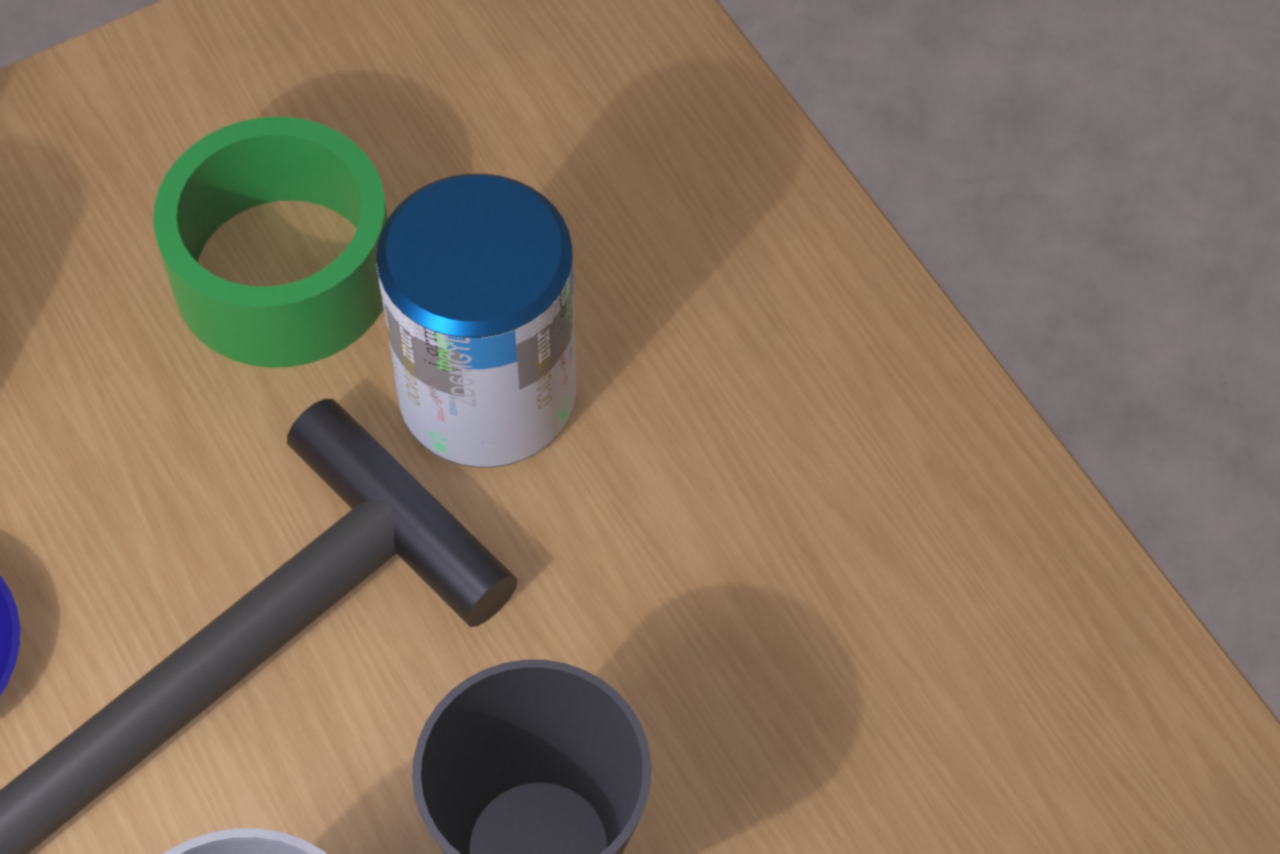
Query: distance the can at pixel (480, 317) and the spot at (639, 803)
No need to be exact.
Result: Somewhere around 19 cm.
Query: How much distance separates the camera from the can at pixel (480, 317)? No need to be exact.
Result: About 83 cm from the camera.
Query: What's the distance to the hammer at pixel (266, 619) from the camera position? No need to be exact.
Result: Around 86 cm.
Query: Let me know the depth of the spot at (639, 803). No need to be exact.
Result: Roughly 76 cm.
